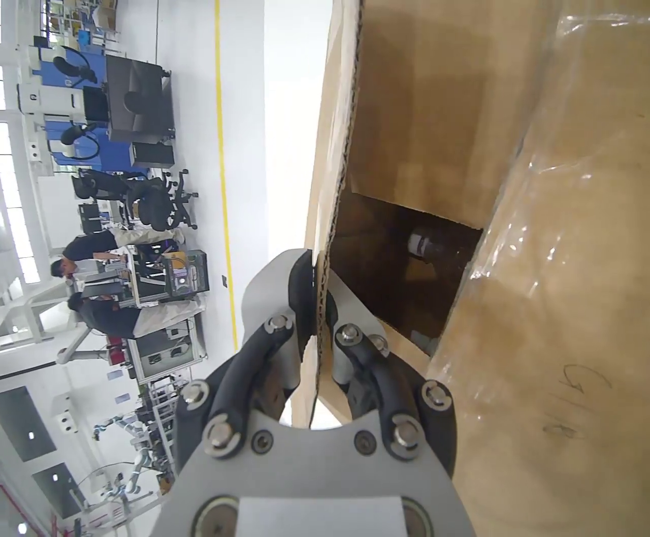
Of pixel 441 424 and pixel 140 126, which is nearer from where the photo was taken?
pixel 441 424

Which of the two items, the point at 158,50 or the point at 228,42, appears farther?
the point at 158,50

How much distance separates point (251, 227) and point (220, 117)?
3.154 feet

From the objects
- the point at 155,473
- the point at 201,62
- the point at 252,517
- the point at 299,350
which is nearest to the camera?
the point at 252,517

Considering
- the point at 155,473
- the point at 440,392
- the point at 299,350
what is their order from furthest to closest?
the point at 155,473
the point at 299,350
the point at 440,392

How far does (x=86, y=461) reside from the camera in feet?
15.272

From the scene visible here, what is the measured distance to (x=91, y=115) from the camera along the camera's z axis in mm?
2517

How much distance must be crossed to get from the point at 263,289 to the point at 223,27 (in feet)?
8.148

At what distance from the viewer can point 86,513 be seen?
3966mm

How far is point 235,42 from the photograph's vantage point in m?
1.588

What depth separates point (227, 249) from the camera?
7.237 feet

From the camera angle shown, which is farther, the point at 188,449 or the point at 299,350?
the point at 299,350

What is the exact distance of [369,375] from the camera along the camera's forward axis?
0.078 meters

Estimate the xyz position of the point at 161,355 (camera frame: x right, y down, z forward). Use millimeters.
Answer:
(-1953, 1068, 2995)

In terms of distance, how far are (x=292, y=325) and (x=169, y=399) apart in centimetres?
569.3

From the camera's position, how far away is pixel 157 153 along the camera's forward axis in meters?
2.877

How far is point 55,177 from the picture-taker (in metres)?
4.388

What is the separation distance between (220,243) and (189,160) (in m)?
1.076

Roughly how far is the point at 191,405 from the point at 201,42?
2937 millimetres

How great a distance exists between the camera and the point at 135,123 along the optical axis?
2.571 metres

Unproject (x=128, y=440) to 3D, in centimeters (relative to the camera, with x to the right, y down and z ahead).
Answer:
(-380.5, 343.7, 458.8)

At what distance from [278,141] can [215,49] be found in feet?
6.996

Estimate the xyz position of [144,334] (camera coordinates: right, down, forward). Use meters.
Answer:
(-1.883, 0.698, 2.591)
